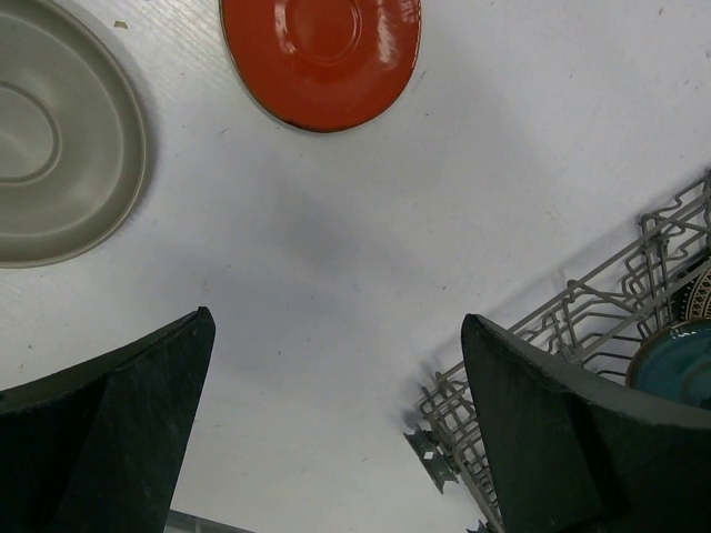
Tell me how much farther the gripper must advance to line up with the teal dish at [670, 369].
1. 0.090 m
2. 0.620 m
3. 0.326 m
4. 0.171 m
1. 0.090 m
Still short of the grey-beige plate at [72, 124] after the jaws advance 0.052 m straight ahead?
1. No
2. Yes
2. Yes
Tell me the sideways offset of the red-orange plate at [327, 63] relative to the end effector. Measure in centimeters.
Left: 1.2 cm.
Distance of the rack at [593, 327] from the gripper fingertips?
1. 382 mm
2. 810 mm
1. 382 mm
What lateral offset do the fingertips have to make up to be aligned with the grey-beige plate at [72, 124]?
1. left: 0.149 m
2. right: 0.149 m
1. left: 0.149 m
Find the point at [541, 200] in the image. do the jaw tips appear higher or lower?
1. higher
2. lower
2. lower
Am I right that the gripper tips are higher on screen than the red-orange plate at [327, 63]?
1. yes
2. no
2. no
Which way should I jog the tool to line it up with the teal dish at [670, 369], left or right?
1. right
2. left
1. right
